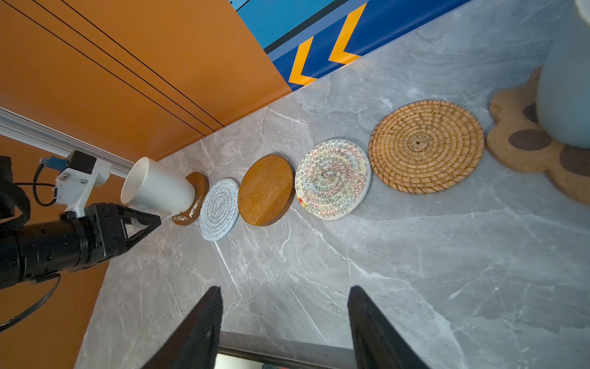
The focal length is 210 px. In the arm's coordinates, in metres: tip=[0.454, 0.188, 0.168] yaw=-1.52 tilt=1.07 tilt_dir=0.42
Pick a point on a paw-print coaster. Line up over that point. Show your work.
Paw-print coaster: pixel (523, 140)
Where the gripper would land: (369, 295)
Error right in the image ≈ 0.155 m
Error up in the image ≈ 0.111 m
Image right, in the arm's axes = (cos(yaw), sin(yaw)) = (cos(-1.52), sin(-1.52)) = (0.051, -0.999)
Image up, in the arm's axes = (-sin(yaw), cos(yaw)) = (0.999, 0.051)
Move = error right × image right + error up × image up = 0.155 × (0.051, -0.999) + 0.111 × (0.999, 0.051) = (0.119, -0.149) m
Goal = tip + move = (0.454, 0.188) + (0.119, -0.149) = (0.573, 0.039) m
Distance to move = √(0.119² + (-0.149)²) = 0.191 m
Already lined up (within 0.02 m)? 0.191 ≥ 0.02, so no
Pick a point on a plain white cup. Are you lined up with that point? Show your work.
Plain white cup: pixel (158, 188)
Where the gripper would land: (369, 295)
Error right in the image ≈ -0.302 m
Error up in the image ≈ 0.156 m
Image right, in the arm's axes = (cos(yaw), sin(yaw)) = (cos(-1.52), sin(-1.52)) = (0.051, -0.999)
Image up, in the arm's axes = (-sin(yaw), cos(yaw)) = (0.999, 0.051)
Move = error right × image right + error up × image up = -0.302 × (0.051, -0.999) + 0.156 × (0.999, 0.051) = (0.140, 0.310) m
Goal = tip + move = (0.454, 0.188) + (0.140, 0.310) = (0.594, 0.498) m
Distance to move = √(0.140² + 0.310²) = 0.340 m
Lined up (within 0.02 m)? 0.340 ≥ 0.02, so no
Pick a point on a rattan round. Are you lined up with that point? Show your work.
Rattan round: pixel (426, 145)
Where the gripper would land: (369, 295)
Error right in the image ≈ 0.087 m
Error up in the image ≈ 0.136 m
Image right, in the arm's axes = (cos(yaw), sin(yaw)) = (cos(-1.52), sin(-1.52)) = (0.051, -0.999)
Image up, in the arm's axes = (-sin(yaw), cos(yaw)) = (0.999, 0.051)
Move = error right × image right + error up × image up = 0.087 × (0.051, -0.999) + 0.136 × (0.999, 0.051) = (0.140, -0.080) m
Goal = tip + move = (0.454, 0.188) + (0.140, -0.080) = (0.594, 0.108) m
Distance to move = √(0.140² + (-0.080)²) = 0.161 m
Lined up (within 0.02 m)? 0.161 ≥ 0.02, so no
